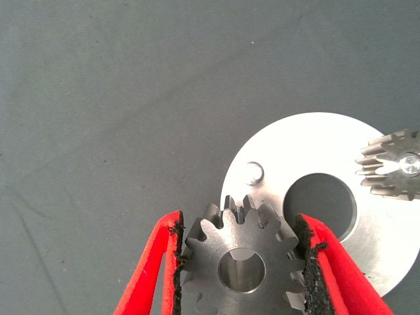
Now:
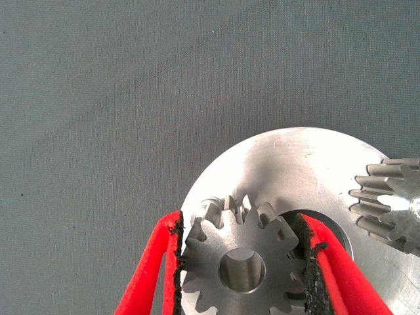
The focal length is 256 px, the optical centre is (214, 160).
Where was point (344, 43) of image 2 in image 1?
[351, 52]
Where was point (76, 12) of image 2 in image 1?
[151, 27]
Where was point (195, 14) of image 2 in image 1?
[239, 30]
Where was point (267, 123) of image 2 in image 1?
[292, 110]
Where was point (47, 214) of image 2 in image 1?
[123, 176]
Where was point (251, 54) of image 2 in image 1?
[281, 60]
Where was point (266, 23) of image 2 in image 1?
[292, 37]
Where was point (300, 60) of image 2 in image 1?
[317, 64]
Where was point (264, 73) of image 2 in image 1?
[290, 73]
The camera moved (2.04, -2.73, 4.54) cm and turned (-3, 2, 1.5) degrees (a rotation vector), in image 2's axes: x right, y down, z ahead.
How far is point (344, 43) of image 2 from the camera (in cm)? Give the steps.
In image 1: (351, 52)
Lens distortion: small
Corrected for the turn = (351, 52) rotated by (3, -2, -1.5) degrees = (340, 34)
Disparity in y = 34 − 43 = -9 px, too small to triangulate
Depth by eye ≈ 13.9 cm
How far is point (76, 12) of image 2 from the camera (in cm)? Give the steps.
In image 1: (151, 27)
Lens distortion: small
Corrected for the turn = (151, 27) rotated by (3, -2, -1.5) degrees = (136, 10)
Disparity in x = 136 − 76 = 60 px
Pixels from centre = 136 − 214 = -78 px
Depth = (focal length × move right − pixels from centre × move ahead) ÷ disparity = (256 × 2.04 − (-78) × 4.54) ÷ 60 = (522.24 − (-354.12)) ÷ 60 = 876.36 ÷ 60 = 14.6 cm
